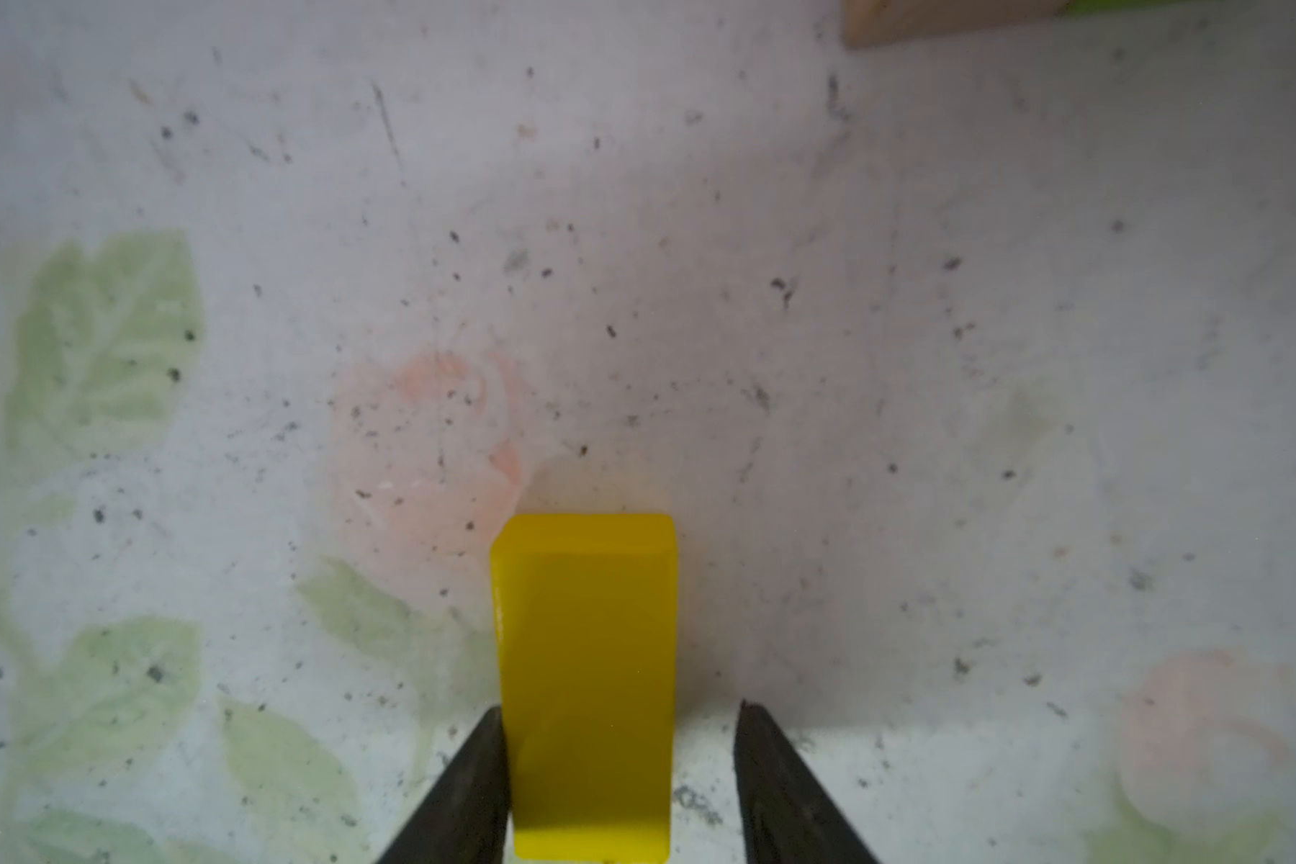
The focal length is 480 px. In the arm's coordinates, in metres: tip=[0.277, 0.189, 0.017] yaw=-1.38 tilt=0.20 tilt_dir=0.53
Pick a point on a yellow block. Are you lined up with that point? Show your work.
Yellow block: at (582, 571)
Where the gripper would land: (619, 734)
Gap right in the picture ~ -0.005 m
Gap up in the picture ~ 0.037 m
Picture right, in the arm's axes = (cos(yaw), sin(yaw)) = (cos(-1.38), sin(-1.38)) = (0.190, -0.982)
Picture up, in the arm's axes = (-sin(yaw), cos(yaw)) = (0.982, 0.190)
Move = gap right * picture right + gap up * picture up = -0.005 * (0.190, -0.982) + 0.037 * (0.982, 0.190) = (0.035, 0.012) m
New position = tip + move = (0.277, 0.189) + (0.035, 0.012) = (0.312, 0.201) m
Distance to move = sqrt(0.035**2 + 0.012**2) = 0.037 m
Lined up (within 0.02 m)? 0.037 >= 0.02, so no
